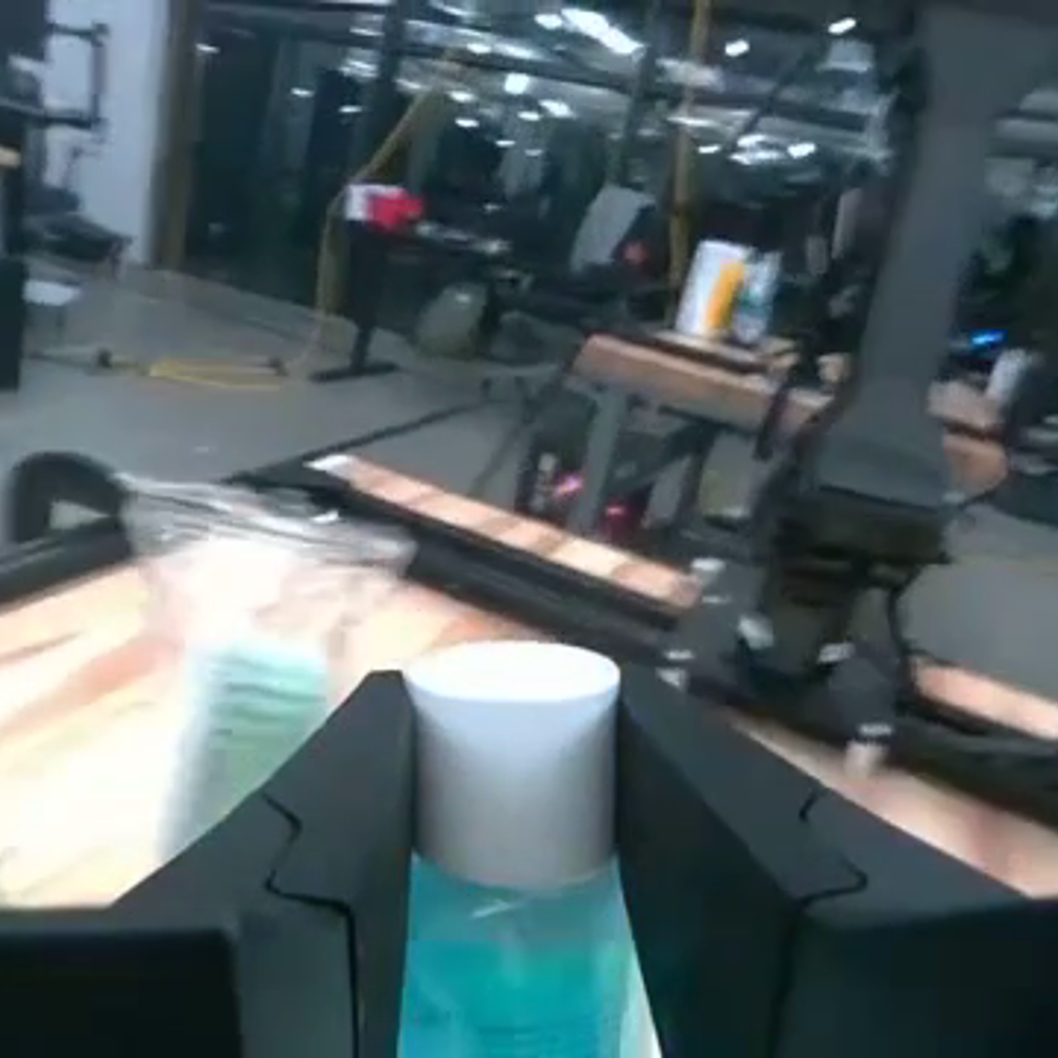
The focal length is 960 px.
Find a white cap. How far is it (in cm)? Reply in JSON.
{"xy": [515, 700], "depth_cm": 9.3}
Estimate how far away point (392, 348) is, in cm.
508.2
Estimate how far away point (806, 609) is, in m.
0.524
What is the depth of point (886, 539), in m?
0.486
